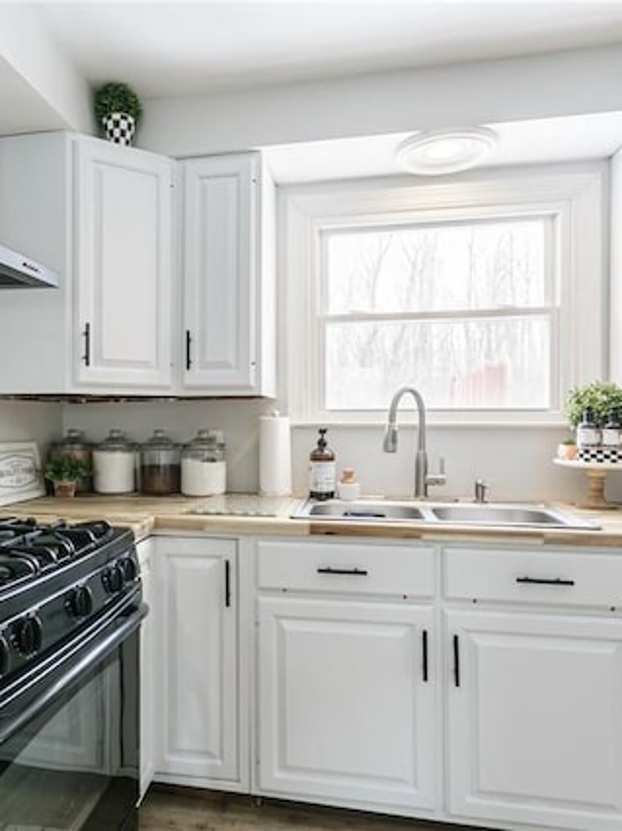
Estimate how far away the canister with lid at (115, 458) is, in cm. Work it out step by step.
Opposite edges: (115, 429), (115, 495)
Actual size ≈ 26.6 cm
Apparent size = 495 − 429 = 66 px
Focal length ≈ 620 px
Depth = focal length × actual size ÷ apparent size = 620 × 26.6 ÷ 66 = 249.9 cm
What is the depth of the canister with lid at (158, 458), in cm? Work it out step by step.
Opposite edges: (160, 429), (159, 495)
Actual size ≈ 27.2 cm
Apparent size = √((160 − 159)² + (495 − 429)²) = 66 px
Depth = focal length × actual size ÷ apparent size = 620 × 27.2 ÷ 66 = 255.5 cm
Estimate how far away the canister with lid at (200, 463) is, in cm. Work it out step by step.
Opposite edges: (203, 429), (203, 497)
Actual size ≈ 27.3 cm
Apparent size = 497 − 429 = 68 px
Depth = focal length × actual size ÷ apparent size = 620 × 27.3 ÷ 68 = 248.9 cm
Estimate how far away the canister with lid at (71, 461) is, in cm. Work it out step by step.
Opposite edges: (77, 429), (77, 493)
Actual size ≈ 26.7 cm
Apparent size = 493 − 429 = 64 px
Depth = focal length × actual size ÷ apparent size = 620 × 26.7 ÷ 64 = 258.7 cm
